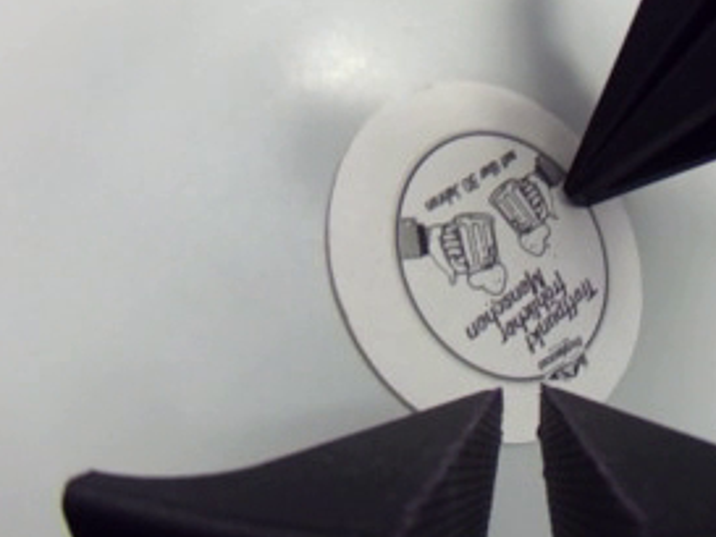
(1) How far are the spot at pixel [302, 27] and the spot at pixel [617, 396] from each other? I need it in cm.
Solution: 13.7
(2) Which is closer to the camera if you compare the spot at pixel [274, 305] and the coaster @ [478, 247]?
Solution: spot at pixel [274, 305]
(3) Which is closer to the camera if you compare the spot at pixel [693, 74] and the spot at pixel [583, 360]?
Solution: spot at pixel [693, 74]
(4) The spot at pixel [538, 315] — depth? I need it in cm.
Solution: 15.6
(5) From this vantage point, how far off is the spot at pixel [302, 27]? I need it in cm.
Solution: 15.0
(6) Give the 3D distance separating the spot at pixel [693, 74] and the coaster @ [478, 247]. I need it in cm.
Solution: 7.2
